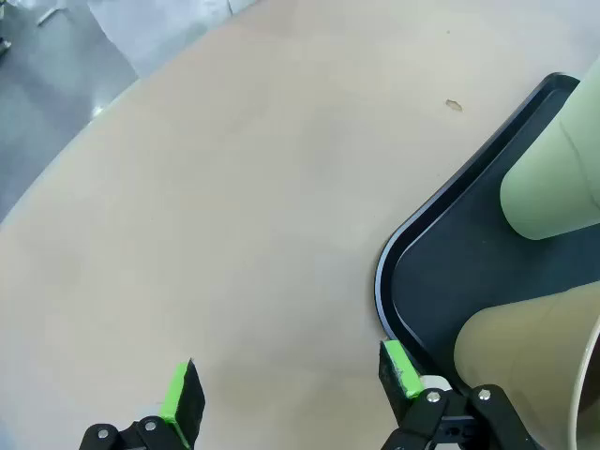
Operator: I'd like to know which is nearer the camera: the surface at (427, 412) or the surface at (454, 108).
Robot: The surface at (427, 412).
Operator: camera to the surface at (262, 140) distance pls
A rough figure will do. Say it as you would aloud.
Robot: Twenty-seven centimetres.
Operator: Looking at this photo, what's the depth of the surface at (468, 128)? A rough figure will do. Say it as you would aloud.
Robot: Twenty-five centimetres.
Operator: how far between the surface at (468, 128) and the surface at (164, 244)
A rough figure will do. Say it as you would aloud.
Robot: Twenty-seven centimetres.
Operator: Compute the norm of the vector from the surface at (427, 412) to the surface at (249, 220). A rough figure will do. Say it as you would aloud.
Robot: Twenty centimetres.
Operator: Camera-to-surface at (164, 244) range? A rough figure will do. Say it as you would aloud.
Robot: Twenty-six centimetres.
